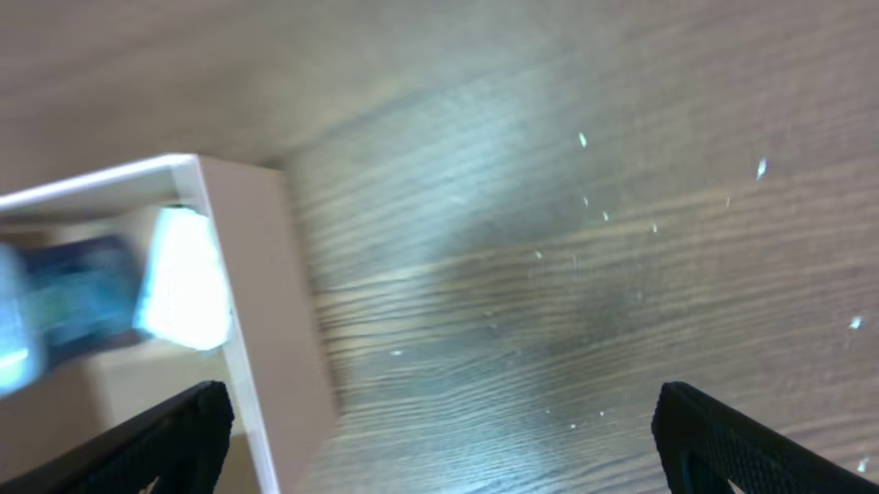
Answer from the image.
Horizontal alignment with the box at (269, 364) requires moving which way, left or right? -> left
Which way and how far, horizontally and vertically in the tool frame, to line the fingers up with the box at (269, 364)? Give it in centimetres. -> 9.1 cm left, 8.8 cm down
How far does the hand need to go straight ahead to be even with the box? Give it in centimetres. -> about 12.1 cm
